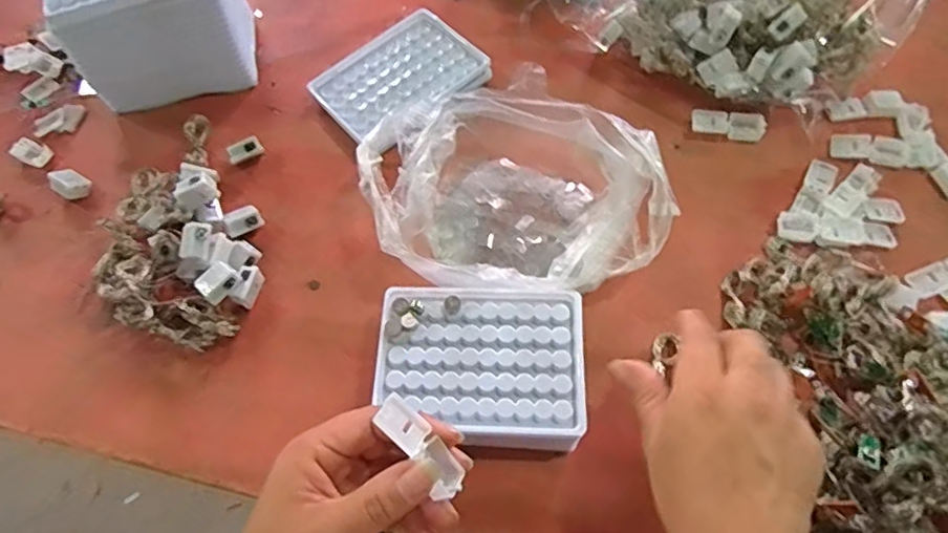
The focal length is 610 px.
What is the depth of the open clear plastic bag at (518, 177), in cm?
44.1
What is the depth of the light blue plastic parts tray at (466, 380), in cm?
40.1
